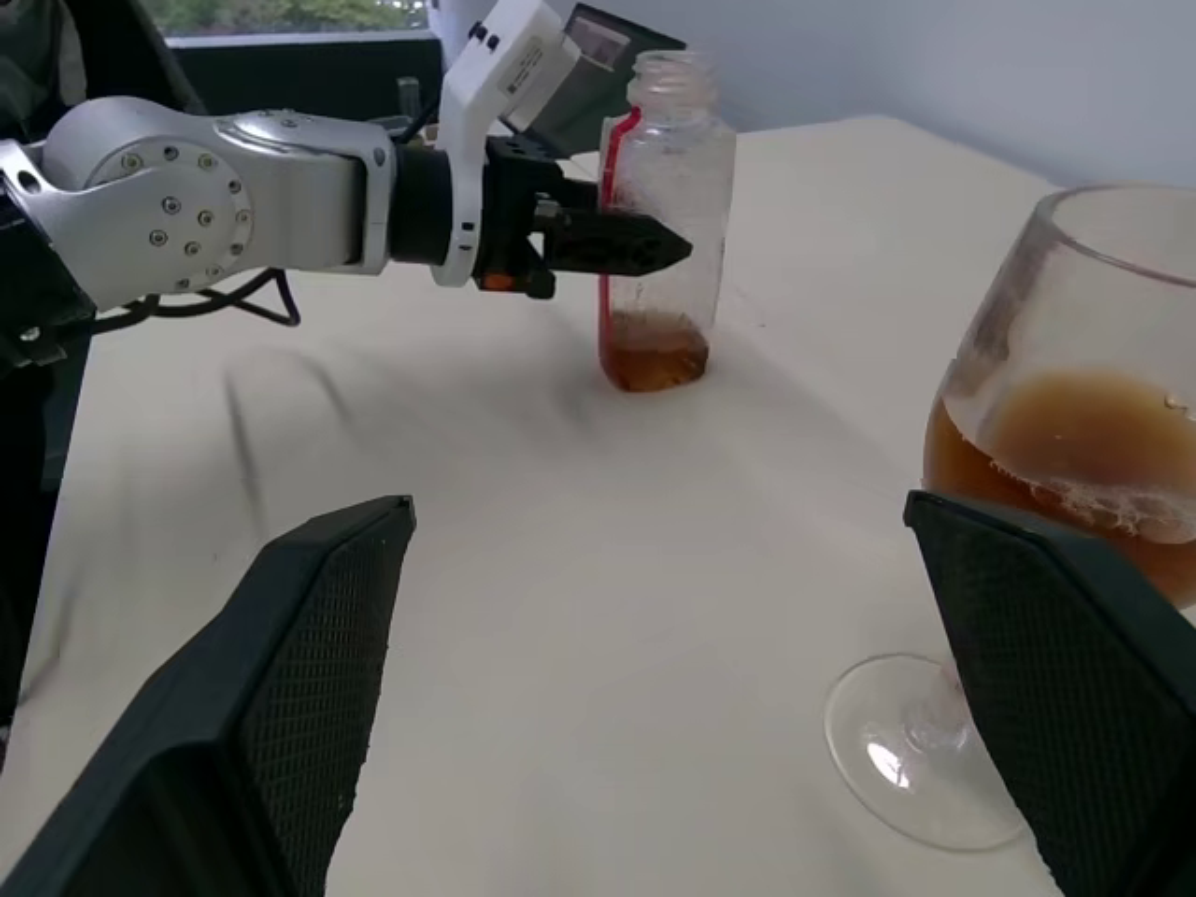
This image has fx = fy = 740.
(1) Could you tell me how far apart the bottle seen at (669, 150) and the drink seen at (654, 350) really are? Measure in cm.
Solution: Roughly 10.2 cm in a straight line.
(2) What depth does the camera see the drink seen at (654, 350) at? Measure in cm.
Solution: It's roughly 38.0 cm from the lens.
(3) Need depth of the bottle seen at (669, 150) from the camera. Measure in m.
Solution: 0.314 m or so.
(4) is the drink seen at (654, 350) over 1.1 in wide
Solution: yes
